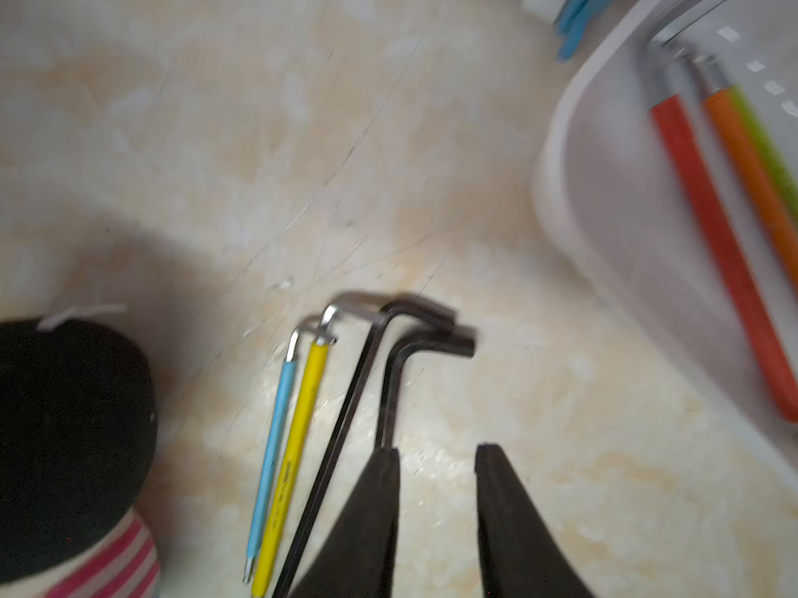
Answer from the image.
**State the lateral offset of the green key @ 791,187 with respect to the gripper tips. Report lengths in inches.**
7.8 in to the right

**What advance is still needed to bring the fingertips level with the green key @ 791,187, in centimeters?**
13.7 cm

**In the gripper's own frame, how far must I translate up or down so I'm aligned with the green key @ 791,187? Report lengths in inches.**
1.4 in up

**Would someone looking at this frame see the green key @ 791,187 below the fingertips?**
no

